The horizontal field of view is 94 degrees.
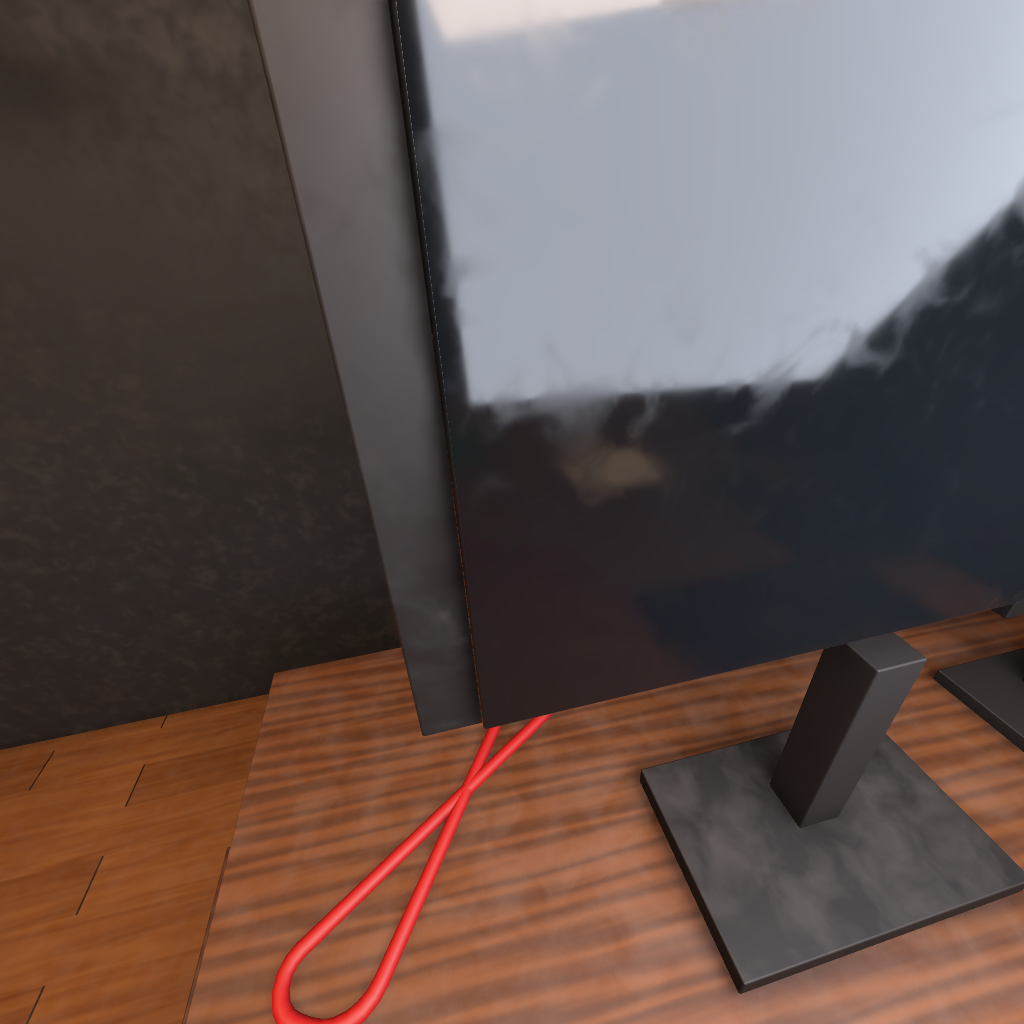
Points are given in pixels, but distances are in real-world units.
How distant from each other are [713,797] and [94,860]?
1621 mm

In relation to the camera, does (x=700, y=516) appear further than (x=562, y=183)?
Yes

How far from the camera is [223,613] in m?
1.49

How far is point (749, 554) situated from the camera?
28.1 centimetres

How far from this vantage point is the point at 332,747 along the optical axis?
2.153 feet

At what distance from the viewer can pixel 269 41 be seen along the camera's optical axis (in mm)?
143

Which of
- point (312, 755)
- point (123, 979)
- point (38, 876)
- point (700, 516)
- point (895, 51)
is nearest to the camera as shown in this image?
point (895, 51)

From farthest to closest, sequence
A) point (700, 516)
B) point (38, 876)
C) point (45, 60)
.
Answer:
1. point (38, 876)
2. point (45, 60)
3. point (700, 516)

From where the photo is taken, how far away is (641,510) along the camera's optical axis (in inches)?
9.71

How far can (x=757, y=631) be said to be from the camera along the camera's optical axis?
32.0cm

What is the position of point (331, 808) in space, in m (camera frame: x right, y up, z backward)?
(-0.222, -0.365, -0.586)

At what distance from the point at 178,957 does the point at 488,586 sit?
1.47 metres

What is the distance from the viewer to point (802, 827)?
1.696 ft

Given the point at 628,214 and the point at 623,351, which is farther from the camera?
the point at 623,351

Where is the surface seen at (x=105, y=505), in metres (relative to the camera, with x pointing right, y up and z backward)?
(-1.068, 0.017, -1.252)

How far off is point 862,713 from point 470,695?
359 millimetres

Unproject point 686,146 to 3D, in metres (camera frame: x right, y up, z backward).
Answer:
(0.062, 0.130, -0.170)

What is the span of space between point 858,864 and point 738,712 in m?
0.20

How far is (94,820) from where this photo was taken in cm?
134.6

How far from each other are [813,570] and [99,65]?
1.39 meters

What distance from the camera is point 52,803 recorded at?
1.39 m

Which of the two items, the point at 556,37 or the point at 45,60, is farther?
the point at 45,60

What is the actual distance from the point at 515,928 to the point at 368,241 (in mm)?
601
